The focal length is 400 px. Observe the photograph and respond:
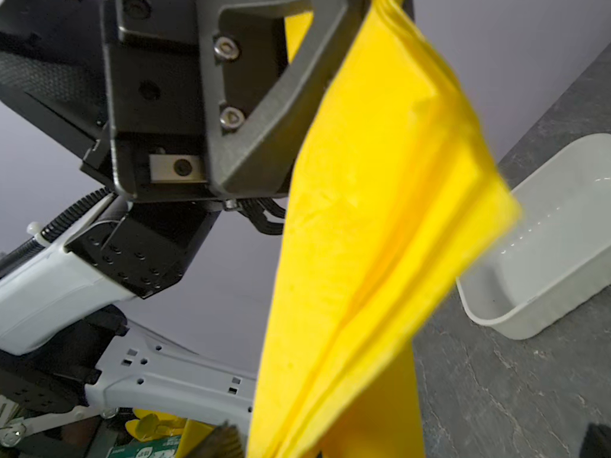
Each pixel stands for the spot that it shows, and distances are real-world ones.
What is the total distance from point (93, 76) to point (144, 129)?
0.083 meters

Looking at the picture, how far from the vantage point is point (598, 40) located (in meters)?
0.604

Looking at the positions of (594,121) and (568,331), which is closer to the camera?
(568,331)

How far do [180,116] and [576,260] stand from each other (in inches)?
17.64

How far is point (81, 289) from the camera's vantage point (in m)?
0.324

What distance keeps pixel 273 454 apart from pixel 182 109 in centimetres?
11.3

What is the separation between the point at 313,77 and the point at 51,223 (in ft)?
0.979

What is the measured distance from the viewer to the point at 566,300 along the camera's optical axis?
1.215ft

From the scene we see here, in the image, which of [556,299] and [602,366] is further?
[556,299]

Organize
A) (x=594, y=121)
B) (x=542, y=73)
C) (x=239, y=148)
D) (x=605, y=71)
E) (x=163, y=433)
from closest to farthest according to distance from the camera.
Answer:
(x=239, y=148) → (x=594, y=121) → (x=605, y=71) → (x=542, y=73) → (x=163, y=433)

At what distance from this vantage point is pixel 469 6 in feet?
1.955

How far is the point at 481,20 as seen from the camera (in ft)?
1.979

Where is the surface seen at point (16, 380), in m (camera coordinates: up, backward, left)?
(-0.116, -0.404, 0.226)

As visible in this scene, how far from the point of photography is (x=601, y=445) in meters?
0.070

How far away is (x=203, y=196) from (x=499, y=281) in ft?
1.466

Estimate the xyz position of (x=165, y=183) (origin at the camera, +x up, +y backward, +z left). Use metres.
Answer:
(0.015, -0.156, 0.046)

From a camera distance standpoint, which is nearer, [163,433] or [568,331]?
[568,331]

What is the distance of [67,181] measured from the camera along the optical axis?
0.697 metres

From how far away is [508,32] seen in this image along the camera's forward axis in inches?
23.95

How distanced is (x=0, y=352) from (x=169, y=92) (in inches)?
13.71

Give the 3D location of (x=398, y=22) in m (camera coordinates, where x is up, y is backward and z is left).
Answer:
(0.038, -0.075, -0.018)

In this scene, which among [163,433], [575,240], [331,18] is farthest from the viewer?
[163,433]

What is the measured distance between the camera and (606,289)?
1.189 feet
